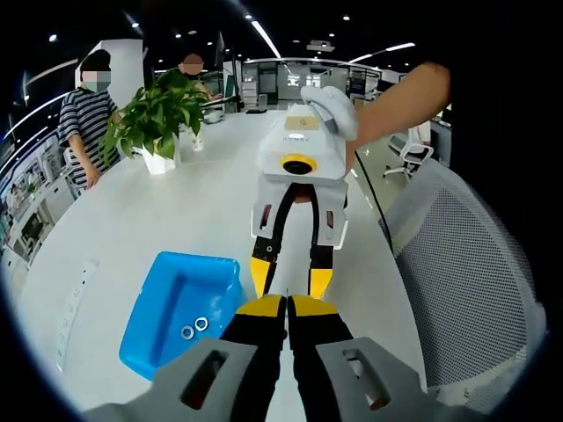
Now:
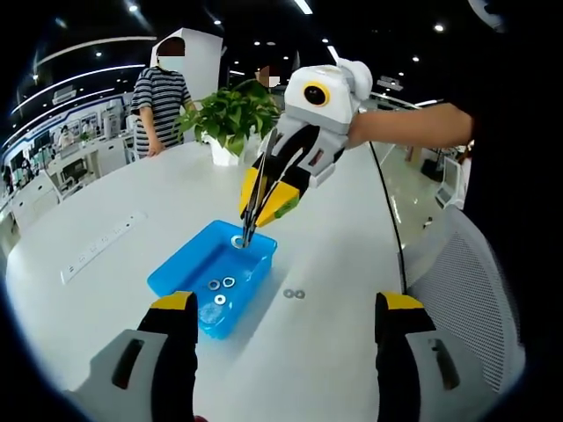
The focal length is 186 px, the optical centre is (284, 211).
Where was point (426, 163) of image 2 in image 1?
hidden
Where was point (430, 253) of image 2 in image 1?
[418, 216]
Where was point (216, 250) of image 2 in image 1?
[174, 288]
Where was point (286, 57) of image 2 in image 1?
[210, 43]
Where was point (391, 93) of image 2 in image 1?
[323, 55]
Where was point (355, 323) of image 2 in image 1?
[362, 324]
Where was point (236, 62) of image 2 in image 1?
[160, 61]
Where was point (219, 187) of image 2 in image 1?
[160, 202]
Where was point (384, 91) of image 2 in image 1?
[316, 55]
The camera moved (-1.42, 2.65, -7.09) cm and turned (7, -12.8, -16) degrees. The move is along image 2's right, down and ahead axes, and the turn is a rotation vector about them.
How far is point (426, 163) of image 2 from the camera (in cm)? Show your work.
Same point in image 1: hidden, so can't triangulate
Depth ~ 373.5 cm
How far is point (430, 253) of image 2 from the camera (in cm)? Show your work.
Same point in image 1: (418, 216)
Lens distortion: too large to triangulate
Depth ~ 26.3 cm
